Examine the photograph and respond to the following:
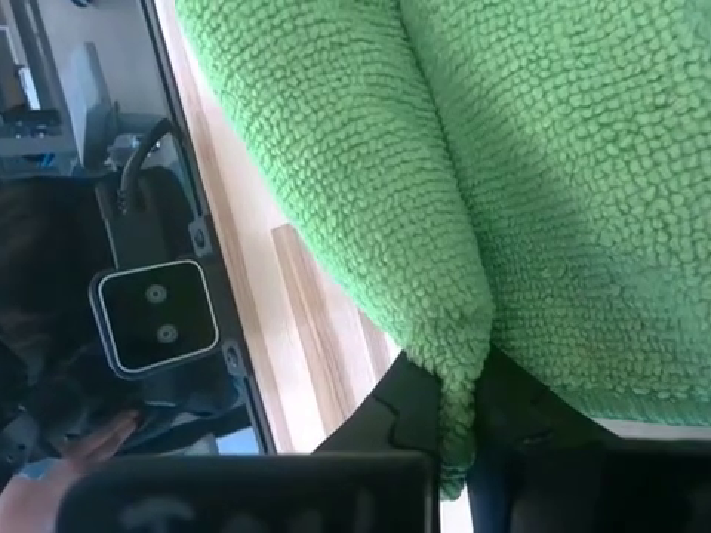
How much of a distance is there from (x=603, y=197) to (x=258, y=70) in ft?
0.235

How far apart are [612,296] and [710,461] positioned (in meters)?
0.060

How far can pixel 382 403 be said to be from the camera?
0.233ft

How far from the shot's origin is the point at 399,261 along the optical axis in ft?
0.309

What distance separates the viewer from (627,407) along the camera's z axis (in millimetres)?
91

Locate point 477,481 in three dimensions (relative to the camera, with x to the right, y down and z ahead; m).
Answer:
(0.021, 0.037, 0.081)

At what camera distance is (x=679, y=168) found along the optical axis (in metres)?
0.074

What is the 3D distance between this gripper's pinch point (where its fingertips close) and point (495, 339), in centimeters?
1.5

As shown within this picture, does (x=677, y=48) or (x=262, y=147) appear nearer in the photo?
(x=677, y=48)

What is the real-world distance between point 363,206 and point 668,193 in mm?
54

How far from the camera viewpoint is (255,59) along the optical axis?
99 millimetres

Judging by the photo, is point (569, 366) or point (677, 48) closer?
point (677, 48)

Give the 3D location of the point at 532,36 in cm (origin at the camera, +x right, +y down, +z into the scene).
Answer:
(3.3, -4.3, 8.7)

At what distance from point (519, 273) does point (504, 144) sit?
2.8cm

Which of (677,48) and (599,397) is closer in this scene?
(677,48)

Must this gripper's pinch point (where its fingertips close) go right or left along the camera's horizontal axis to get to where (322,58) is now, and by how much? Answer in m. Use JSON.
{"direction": "left", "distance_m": 0.025}

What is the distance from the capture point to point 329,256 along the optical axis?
0.332 ft

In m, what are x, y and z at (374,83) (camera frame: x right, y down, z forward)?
(0.004, -0.038, 0.101)

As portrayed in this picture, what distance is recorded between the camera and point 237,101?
10.3cm

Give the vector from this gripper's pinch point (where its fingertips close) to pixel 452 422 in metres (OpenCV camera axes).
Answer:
(-0.001, 0.009, -0.024)

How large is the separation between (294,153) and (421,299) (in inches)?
1.56

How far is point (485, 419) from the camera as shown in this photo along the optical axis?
75 mm

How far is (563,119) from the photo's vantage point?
8.5cm

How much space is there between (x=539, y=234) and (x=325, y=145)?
0.156 ft
